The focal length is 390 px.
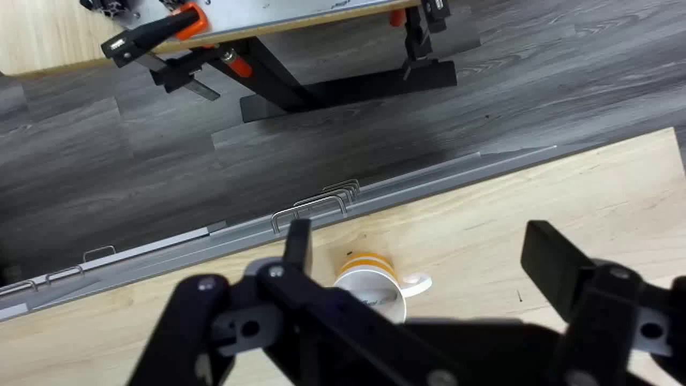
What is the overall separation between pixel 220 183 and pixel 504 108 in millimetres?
978

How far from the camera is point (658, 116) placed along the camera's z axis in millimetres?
1236

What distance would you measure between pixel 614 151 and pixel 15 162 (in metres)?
1.792

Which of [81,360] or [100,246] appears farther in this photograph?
[100,246]

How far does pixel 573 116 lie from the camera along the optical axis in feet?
4.110

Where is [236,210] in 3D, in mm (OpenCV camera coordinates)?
(-376, 55, 1356)

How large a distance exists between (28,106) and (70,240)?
19.71 inches

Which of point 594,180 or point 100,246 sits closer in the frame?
point 594,180

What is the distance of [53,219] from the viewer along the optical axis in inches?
56.02

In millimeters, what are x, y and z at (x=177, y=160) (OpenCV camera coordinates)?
(-585, -118, 1365)

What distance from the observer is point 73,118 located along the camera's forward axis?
139.5cm

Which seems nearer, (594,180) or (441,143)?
(594,180)

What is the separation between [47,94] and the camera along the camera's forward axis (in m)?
1.400

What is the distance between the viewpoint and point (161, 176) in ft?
4.510

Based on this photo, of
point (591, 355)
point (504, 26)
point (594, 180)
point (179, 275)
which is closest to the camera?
point (591, 355)

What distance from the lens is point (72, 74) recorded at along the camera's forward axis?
1388 millimetres

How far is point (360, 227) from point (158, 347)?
1.161 ft

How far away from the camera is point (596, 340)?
81 millimetres

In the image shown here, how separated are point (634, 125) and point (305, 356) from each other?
4.901 feet

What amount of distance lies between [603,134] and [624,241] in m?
1.016

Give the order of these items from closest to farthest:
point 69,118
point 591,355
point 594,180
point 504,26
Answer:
point 591,355
point 594,180
point 504,26
point 69,118

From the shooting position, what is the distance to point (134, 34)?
43.6cm

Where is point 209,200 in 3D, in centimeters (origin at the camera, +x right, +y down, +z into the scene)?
(-47.1, 2.0, 136.2)
